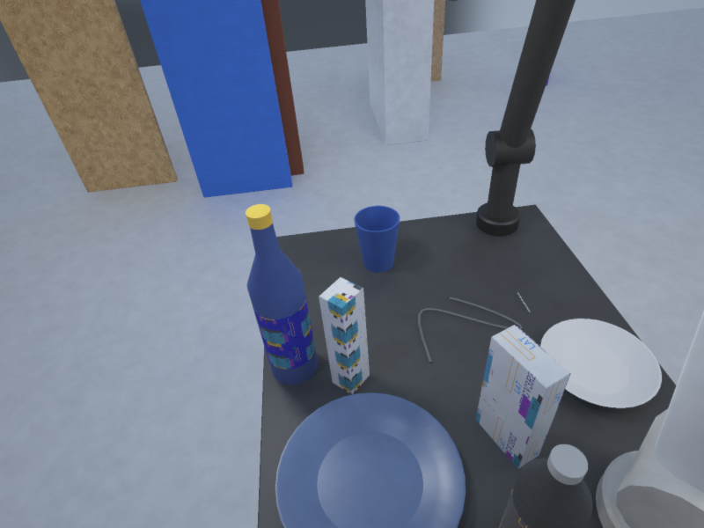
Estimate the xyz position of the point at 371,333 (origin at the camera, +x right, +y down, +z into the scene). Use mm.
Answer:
(34, 120, 794)

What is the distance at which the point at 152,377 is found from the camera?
5.336 feet

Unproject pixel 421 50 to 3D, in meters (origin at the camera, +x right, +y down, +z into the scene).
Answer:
(0.377, -1.166, 2.529)

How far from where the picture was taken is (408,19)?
2423 mm

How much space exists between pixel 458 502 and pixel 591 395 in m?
0.262

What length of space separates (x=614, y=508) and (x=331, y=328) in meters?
0.392

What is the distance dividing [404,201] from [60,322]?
163.2 cm

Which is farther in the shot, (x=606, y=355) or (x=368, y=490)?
(x=606, y=355)

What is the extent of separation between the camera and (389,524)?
55.9 centimetres

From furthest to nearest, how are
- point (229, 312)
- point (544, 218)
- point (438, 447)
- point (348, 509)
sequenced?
point (229, 312), point (544, 218), point (438, 447), point (348, 509)

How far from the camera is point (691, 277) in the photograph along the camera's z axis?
1.821 meters

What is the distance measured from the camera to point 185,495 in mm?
1306

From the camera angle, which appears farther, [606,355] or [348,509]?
[606,355]

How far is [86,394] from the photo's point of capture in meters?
1.591

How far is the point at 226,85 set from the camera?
2171mm

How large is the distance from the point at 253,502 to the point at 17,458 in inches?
30.47

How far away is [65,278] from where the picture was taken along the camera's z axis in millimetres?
2083

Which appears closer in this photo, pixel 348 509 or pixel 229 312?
pixel 348 509

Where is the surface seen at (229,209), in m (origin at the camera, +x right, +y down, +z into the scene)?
(-0.645, -0.289, 2.433)

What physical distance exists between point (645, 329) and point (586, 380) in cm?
117.6

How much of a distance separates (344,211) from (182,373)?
1113 mm

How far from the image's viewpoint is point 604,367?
70.7cm

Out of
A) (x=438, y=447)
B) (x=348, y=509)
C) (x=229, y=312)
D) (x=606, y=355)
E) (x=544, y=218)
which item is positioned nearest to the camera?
(x=348, y=509)
